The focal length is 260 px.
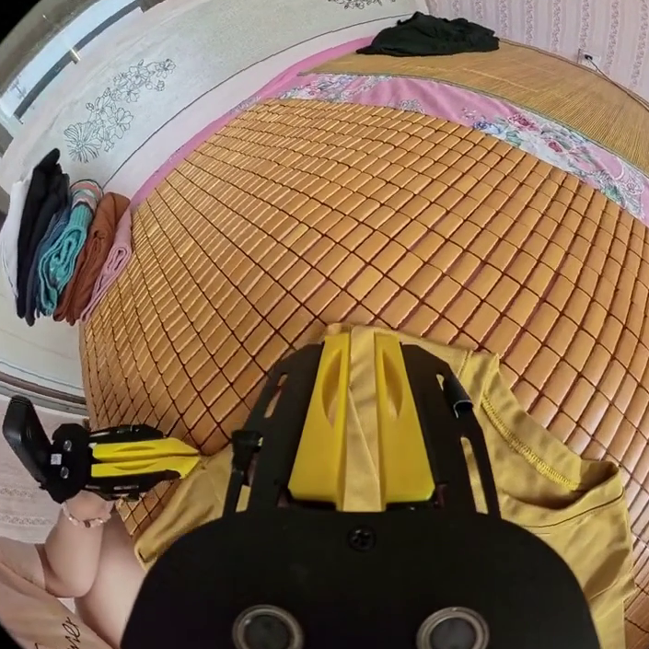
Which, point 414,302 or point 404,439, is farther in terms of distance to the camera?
point 414,302

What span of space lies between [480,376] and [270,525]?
0.196 metres

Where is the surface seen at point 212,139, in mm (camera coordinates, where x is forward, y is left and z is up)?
(607, 337, 521)

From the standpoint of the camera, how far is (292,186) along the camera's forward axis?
368mm

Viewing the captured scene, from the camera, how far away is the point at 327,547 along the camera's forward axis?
4.1cm

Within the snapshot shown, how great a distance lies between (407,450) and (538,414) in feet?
0.619

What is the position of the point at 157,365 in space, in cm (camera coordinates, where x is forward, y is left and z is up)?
(32.7, 23.7, -5.4)

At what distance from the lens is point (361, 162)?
34.2cm

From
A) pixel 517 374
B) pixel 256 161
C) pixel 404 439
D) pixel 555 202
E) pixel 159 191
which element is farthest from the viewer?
pixel 159 191

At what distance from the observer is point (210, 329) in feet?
1.031

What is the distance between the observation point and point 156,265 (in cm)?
42.8

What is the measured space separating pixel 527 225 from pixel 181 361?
45.1cm

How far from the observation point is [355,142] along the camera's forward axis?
0.373 metres

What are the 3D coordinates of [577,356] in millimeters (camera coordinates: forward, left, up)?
(161, -229, -27)

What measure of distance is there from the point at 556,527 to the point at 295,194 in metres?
0.494

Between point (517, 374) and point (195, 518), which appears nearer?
point (517, 374)

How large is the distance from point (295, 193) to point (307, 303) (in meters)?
0.190

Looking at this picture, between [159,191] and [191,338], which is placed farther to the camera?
[159,191]

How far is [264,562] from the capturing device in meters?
0.038

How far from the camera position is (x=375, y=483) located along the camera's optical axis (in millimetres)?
193

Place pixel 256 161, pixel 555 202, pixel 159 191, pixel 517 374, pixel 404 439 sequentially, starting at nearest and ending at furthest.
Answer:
pixel 404 439, pixel 517 374, pixel 555 202, pixel 256 161, pixel 159 191

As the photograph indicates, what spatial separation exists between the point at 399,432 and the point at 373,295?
0.196 meters

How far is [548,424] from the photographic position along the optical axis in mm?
154
